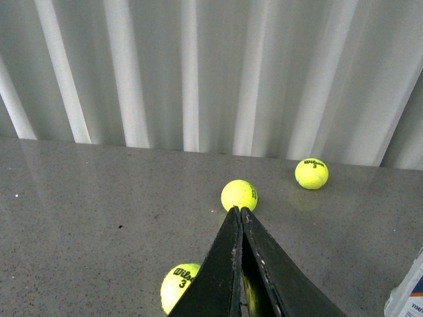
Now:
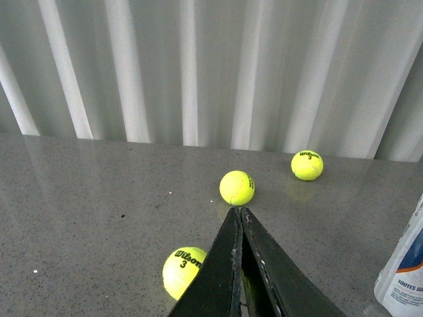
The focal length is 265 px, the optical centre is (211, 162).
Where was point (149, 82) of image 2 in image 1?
[149, 86]
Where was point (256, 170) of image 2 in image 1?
[258, 178]
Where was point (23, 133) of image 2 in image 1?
[20, 136]
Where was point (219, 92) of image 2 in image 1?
[221, 97]
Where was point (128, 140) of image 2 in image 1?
[127, 145]
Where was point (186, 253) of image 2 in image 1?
[186, 272]
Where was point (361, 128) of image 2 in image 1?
[367, 135]
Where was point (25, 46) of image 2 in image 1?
[22, 48]
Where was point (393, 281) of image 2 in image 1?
[406, 305]
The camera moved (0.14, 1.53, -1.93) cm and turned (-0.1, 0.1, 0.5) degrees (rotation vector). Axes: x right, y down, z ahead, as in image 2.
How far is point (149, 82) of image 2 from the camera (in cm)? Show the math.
In image 1: (149, 86)
Lens distortion: small
Corrected for the turn = (149, 86) rotated by (0.1, -0.1, -0.5) degrees = (148, 86)
Parallax in y = 86 − 82 = 4 px, too small to triangulate
Depth by eye ≈ 63.8 cm
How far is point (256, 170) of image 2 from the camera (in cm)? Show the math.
In image 1: (258, 178)
Lens distortion: small
Corrected for the turn = (258, 178) rotated by (0.1, -0.1, -0.5) degrees = (258, 177)
Parallax in y = 177 − 170 = 7 px, too small to triangulate
Depth by eye ≈ 63.3 cm
